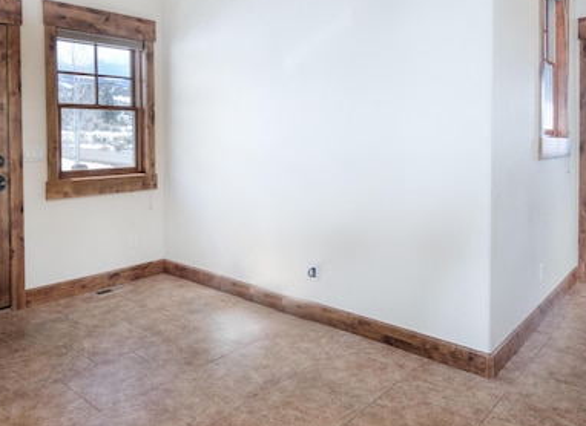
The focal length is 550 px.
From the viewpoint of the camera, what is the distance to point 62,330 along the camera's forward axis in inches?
149

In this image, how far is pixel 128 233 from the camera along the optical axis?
499 cm

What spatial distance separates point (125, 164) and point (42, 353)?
2111mm

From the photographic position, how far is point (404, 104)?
338 centimetres

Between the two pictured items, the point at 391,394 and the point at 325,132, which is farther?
the point at 325,132

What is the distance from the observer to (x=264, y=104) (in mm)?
4259

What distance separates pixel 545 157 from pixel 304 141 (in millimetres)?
1699

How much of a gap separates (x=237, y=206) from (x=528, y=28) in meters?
2.48

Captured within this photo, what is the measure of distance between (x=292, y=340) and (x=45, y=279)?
2159mm

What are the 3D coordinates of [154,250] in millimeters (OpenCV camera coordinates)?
(-1340, 361, 5245)

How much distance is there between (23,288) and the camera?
4.22 metres

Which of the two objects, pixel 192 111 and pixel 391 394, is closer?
pixel 391 394

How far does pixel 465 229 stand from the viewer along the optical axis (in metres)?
3.21

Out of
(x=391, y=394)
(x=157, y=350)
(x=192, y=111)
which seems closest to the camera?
(x=391, y=394)

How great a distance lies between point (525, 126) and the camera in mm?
3593

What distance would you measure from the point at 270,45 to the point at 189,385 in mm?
2534

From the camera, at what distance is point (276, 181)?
4225 mm

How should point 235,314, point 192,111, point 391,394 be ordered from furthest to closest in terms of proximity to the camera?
point 192,111, point 235,314, point 391,394

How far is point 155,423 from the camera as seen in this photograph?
256 cm

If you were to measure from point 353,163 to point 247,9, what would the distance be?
5.27 ft

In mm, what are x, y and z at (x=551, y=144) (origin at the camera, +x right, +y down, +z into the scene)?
(1869, -496, 4077)

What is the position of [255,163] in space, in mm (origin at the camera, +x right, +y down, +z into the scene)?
(-305, -399, 4393)

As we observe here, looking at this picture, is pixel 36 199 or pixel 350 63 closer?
pixel 350 63
